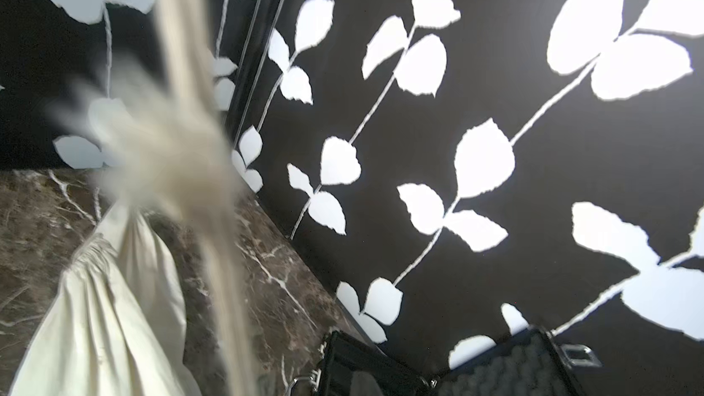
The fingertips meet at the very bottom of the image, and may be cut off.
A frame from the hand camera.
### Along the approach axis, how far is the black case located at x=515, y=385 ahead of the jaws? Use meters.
The gripper's remaining advance to be level with the black case located at x=515, y=385 is 0.195 m.

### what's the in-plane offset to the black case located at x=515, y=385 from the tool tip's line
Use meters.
Pointing the fingers straight at the black case located at x=515, y=385 calls for a shift of 0.280 m to the right and 0.272 m down.

